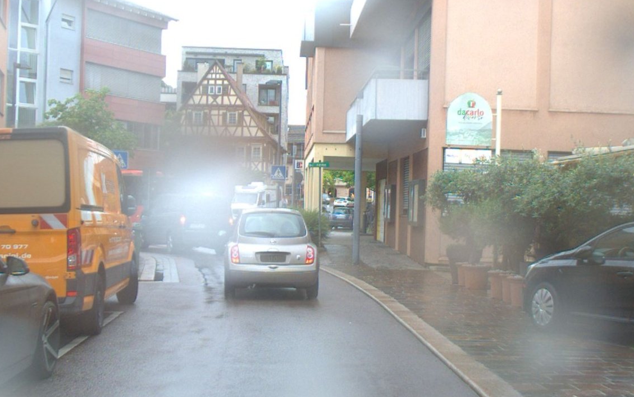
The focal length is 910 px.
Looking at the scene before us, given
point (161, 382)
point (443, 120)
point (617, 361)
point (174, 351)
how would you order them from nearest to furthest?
point (161, 382) < point (617, 361) < point (174, 351) < point (443, 120)

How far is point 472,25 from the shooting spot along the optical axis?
23.7 metres

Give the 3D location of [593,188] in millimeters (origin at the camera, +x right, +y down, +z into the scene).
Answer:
(3976, -141, 13090)

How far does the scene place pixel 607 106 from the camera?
23814mm

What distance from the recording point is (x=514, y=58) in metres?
23.8

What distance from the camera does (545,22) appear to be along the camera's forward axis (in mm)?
23748

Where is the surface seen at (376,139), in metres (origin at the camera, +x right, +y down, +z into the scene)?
(2.08, -1.95, 31.60)

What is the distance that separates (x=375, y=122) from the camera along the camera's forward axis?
81.6 feet

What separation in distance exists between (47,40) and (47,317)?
153 feet

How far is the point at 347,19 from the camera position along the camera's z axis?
32.7m

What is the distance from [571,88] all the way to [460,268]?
7.30 meters

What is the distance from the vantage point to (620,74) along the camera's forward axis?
78.1 ft

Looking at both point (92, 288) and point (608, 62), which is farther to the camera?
point (608, 62)

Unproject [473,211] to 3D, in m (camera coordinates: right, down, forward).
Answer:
(3.11, 0.24, 18.12)

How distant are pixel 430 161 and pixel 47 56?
33838mm

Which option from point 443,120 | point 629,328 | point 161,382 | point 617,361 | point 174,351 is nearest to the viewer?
point 161,382

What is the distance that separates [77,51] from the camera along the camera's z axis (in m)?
53.0

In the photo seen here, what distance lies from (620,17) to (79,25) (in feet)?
121

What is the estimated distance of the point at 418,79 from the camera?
1052 inches

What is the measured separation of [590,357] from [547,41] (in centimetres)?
1587

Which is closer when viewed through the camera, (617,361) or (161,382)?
(161,382)

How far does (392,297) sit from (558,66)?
36.1 ft

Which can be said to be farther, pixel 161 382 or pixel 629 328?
pixel 629 328
